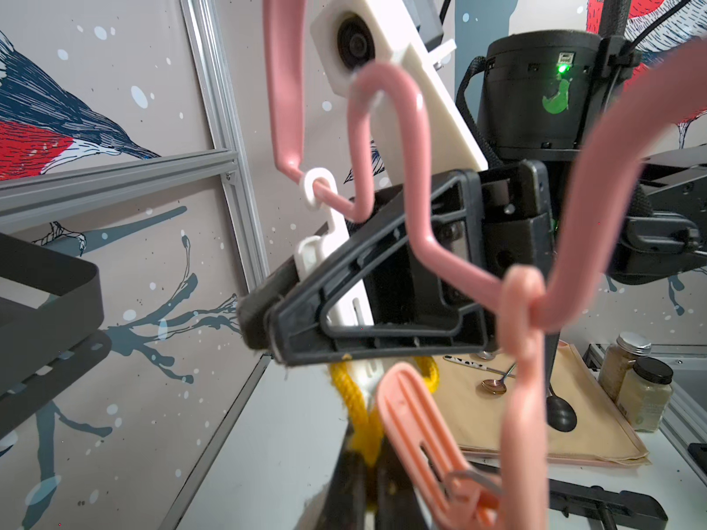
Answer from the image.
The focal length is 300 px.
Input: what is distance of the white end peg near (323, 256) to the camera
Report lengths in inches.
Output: 3.8 inches.
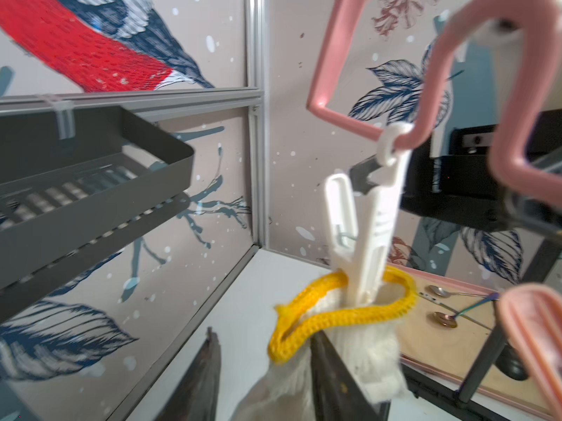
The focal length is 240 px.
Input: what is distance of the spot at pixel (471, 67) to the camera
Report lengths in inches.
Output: 18.1 inches.
